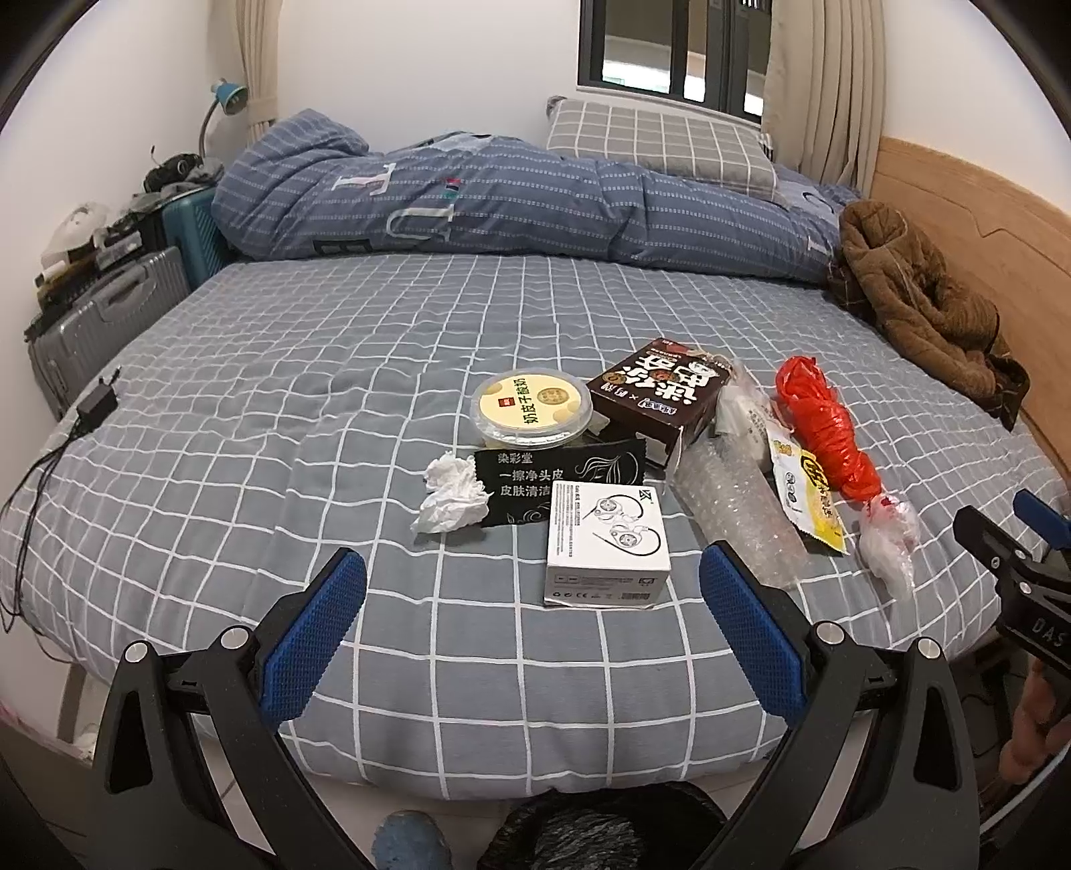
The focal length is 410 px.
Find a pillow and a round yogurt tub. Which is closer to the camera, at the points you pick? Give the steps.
Pillow: at (704, 149), depth: about 78.6 cm
Round yogurt tub: at (526, 409), depth: about 28.2 cm
Comparison: 28.2 < 78.6
Answer: round yogurt tub
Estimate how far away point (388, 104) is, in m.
0.886
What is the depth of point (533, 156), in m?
0.711
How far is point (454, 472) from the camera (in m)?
0.287
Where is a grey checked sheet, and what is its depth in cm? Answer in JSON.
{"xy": [276, 427], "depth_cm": 34.2}
